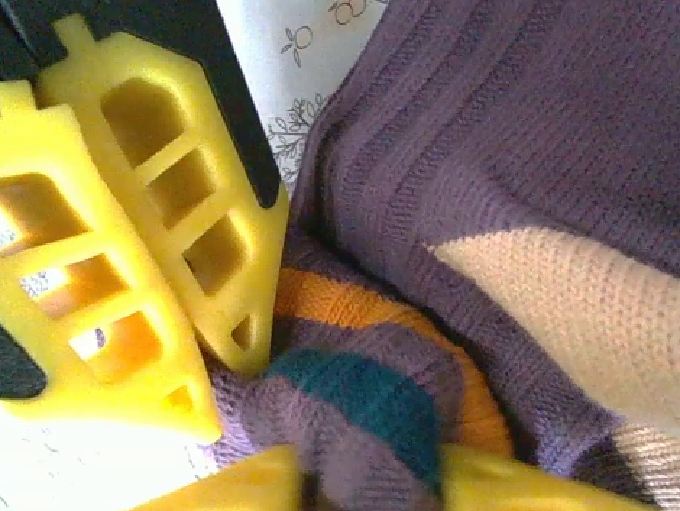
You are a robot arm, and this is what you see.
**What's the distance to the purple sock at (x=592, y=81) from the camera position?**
86 mm

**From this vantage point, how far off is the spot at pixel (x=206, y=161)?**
85 mm

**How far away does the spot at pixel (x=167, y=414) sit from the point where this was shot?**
88 mm

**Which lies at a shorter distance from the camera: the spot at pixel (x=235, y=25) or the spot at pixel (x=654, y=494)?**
The spot at pixel (x=654, y=494)

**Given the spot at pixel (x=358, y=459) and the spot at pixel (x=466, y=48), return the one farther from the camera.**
The spot at pixel (x=466, y=48)

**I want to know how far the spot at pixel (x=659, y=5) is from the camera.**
81 mm

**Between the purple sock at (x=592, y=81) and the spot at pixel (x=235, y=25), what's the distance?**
103 mm

